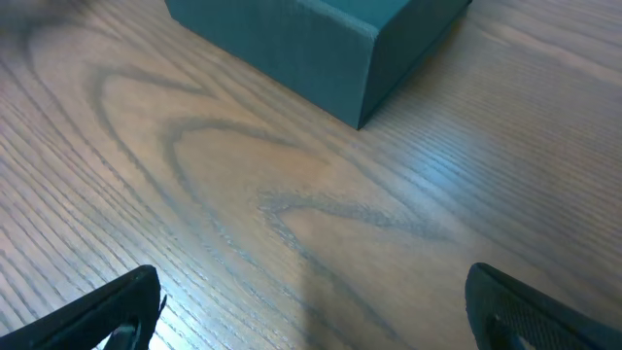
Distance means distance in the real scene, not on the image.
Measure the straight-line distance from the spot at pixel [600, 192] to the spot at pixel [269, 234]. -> About 206 millimetres, straight-line.
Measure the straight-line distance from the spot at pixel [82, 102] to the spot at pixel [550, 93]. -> About 358 millimetres, straight-line.
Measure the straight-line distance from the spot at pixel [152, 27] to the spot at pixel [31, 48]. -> About 105 millimetres, straight-line.
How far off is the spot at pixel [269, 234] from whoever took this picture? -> Its depth is about 189 millimetres.
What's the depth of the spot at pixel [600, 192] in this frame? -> Somewhere near 194 millimetres.
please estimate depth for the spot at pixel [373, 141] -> 218 millimetres or so.
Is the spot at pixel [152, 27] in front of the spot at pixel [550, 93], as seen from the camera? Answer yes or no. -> No
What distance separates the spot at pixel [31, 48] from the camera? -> Looks like 277 millimetres.
